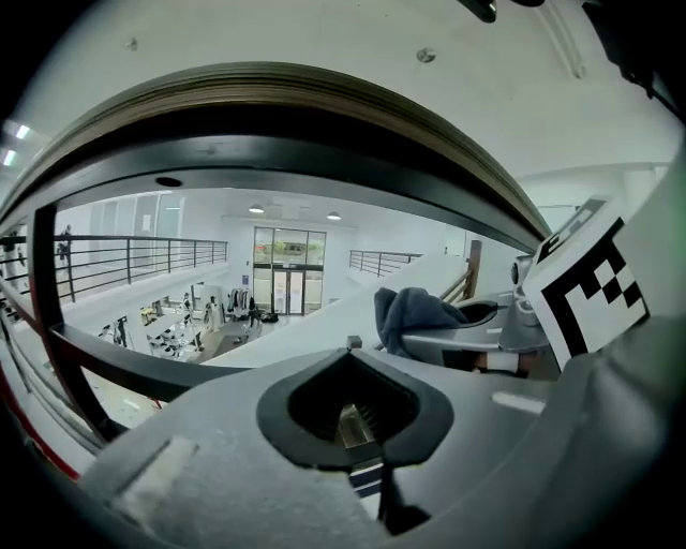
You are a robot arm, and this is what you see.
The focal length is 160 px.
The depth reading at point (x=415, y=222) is 3.8 m.
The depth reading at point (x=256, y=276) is 7.1 m.
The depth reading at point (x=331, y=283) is 8.1 m.
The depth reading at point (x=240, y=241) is 6.5 m.
